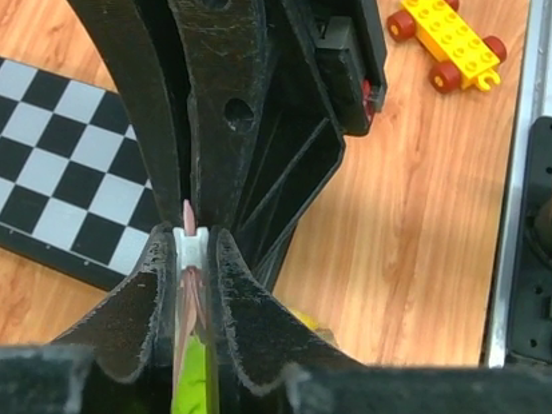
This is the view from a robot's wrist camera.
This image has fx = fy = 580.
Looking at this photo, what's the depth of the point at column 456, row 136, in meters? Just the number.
0.516
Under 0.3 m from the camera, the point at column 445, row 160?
no
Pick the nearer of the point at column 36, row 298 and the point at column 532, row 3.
point at column 36, row 298
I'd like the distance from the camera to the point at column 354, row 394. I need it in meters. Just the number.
0.034
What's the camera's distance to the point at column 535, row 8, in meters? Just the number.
0.560
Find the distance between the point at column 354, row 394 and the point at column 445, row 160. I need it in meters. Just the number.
0.496
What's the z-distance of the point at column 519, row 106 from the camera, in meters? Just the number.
0.527
